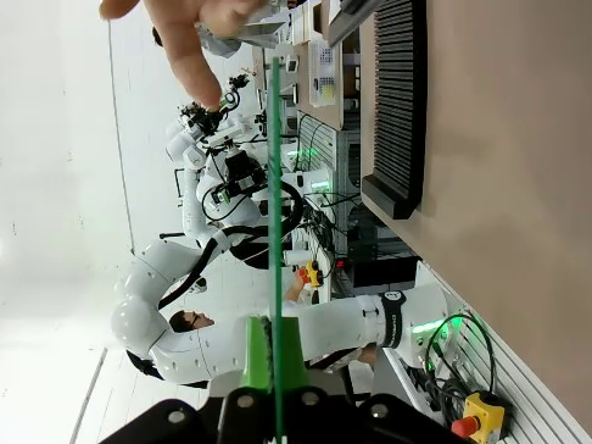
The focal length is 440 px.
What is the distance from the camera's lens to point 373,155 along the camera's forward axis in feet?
2.94

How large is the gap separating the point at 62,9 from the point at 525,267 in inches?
198.22

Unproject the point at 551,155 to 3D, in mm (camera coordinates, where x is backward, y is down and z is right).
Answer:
(-385, -65, 256)

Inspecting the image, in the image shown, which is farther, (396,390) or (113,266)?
(113,266)

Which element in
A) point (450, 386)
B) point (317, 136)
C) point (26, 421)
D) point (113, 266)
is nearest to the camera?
point (450, 386)

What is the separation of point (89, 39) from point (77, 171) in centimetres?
149.5

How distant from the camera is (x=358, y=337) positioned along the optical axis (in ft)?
2.94

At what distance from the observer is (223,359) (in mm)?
849

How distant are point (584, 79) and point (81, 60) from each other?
4899 millimetres

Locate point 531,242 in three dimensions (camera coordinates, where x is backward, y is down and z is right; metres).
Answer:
(-0.428, 0.022, 0.256)

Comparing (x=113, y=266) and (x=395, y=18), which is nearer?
(x=395, y=18)

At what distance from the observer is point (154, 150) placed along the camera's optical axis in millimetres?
4683

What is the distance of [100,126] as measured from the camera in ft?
14.55

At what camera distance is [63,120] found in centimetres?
429.7

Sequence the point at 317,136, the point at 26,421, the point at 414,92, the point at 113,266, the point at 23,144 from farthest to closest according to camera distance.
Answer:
1. the point at 113,266
2. the point at 23,144
3. the point at 26,421
4. the point at 317,136
5. the point at 414,92

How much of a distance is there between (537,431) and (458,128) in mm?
502

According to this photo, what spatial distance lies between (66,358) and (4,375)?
64.7cm

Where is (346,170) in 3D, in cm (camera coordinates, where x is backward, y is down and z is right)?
(-188.5, -22.4, 22.0)

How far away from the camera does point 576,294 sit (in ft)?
1.17

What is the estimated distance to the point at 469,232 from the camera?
56.1cm

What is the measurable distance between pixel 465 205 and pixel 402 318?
0.40 m

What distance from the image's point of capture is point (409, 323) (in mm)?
894

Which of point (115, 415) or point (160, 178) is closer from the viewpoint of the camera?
point (115, 415)
